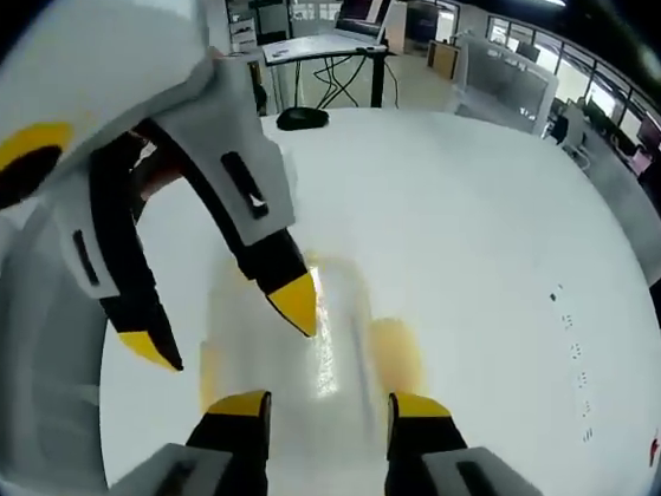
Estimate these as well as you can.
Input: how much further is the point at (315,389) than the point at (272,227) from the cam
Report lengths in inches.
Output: Approx. 3.8 inches
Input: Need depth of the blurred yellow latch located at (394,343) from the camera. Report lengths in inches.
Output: Approx. 8.4 inches
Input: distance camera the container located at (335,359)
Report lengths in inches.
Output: Approx. 8.1 inches
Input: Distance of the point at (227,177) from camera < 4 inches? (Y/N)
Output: Y
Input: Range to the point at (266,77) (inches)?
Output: Approx. 58.6 inches
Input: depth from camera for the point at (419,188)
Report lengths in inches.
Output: Approx. 13.4 inches
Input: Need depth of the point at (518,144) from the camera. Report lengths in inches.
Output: Approx. 19.1 inches
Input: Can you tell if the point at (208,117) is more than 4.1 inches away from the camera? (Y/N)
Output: N
